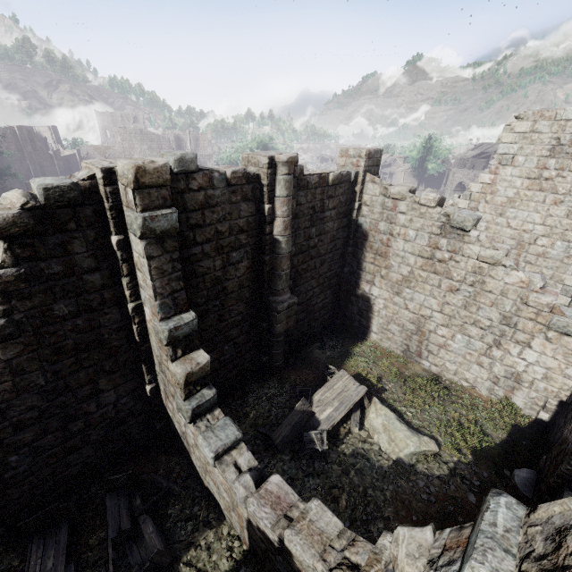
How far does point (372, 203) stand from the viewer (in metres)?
11.8

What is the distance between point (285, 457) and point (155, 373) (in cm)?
461

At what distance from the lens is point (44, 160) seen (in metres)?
54.6

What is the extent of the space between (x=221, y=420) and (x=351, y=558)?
3.83 meters

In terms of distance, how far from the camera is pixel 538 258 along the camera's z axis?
40.0 feet

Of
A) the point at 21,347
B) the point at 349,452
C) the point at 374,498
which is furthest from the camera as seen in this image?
the point at 349,452

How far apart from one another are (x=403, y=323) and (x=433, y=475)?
5.71 meters

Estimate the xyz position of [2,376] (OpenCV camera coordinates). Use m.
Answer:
(-5.77, 1.84, 5.81)

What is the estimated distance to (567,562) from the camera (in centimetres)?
188

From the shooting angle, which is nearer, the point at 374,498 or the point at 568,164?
the point at 374,498

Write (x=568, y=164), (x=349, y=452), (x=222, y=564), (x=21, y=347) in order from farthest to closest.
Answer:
(x=568, y=164) → (x=349, y=452) → (x=222, y=564) → (x=21, y=347)

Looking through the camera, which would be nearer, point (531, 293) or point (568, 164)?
point (531, 293)

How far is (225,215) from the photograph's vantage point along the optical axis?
818cm

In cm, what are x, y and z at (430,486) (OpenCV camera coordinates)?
(397, 552, 787)

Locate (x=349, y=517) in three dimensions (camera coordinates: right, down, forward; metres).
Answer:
(1.59, 5.85, 7.24)

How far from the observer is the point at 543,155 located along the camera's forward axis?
11.3 m

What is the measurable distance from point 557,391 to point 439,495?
5.34 metres

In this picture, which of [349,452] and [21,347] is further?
[349,452]

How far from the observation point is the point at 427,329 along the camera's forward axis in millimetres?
11648

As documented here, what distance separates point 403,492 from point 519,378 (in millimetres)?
5796

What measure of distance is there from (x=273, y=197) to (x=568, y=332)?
9.69 metres

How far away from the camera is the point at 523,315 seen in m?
9.22

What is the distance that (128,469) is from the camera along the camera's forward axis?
8.36 m
